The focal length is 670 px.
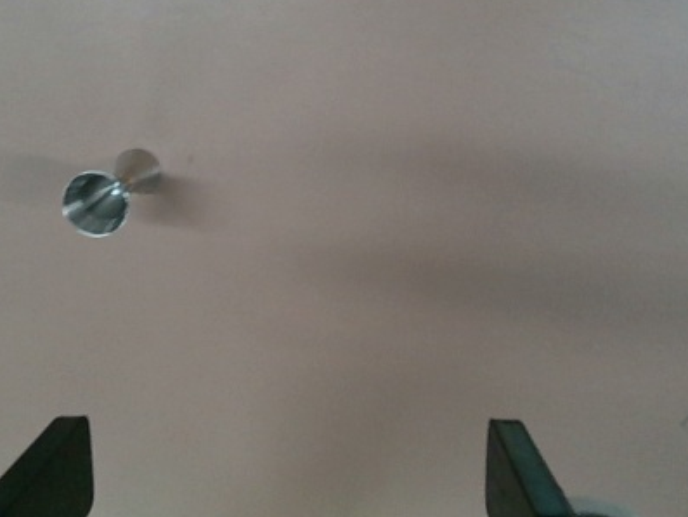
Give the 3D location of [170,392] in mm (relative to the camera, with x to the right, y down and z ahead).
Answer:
(-165, 127, 645)

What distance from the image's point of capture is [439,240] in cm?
61.0

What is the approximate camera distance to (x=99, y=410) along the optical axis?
0.648m

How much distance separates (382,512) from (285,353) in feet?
0.654

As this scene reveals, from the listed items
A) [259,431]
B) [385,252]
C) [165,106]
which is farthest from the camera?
[259,431]

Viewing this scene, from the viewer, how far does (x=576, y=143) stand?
1.928ft

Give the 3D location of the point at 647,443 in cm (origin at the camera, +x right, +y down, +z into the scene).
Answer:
(30.0, 18.2, 68.4)

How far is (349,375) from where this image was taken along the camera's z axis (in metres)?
0.647

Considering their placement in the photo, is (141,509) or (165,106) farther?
(141,509)

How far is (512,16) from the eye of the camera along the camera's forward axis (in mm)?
552

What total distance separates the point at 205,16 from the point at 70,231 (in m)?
0.225

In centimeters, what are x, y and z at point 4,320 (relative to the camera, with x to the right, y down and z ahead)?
(-31.3, 5.6, 61.6)

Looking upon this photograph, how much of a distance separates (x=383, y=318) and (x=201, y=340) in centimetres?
17.0

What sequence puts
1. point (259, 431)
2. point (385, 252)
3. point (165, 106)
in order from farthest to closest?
point (259, 431) → point (385, 252) → point (165, 106)

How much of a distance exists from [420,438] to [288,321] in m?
0.176

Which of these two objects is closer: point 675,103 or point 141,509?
point 675,103

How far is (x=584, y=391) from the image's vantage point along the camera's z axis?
66.3cm

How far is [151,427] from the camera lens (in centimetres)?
65.6

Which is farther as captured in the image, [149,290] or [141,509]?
[141,509]

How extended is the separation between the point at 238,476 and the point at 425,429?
18.9cm

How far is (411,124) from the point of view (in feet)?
1.889

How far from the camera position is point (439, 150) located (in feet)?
1.916

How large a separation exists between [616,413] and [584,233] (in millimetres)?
190
